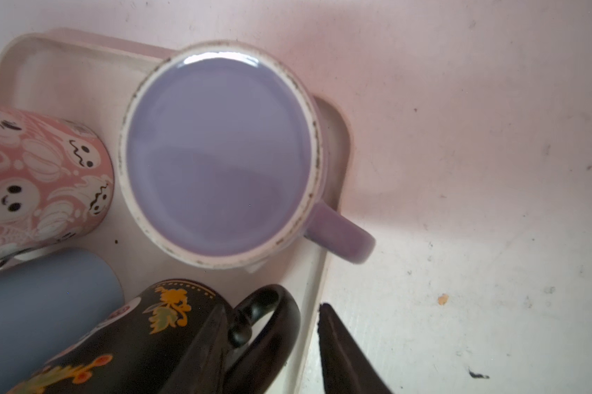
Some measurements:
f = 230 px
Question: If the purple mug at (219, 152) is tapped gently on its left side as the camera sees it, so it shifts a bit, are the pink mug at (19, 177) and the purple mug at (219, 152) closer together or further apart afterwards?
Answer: further apart

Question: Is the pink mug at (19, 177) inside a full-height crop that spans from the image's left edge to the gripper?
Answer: yes

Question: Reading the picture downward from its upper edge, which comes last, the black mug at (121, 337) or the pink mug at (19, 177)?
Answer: the black mug

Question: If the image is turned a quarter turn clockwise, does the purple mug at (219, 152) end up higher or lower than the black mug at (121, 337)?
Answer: lower

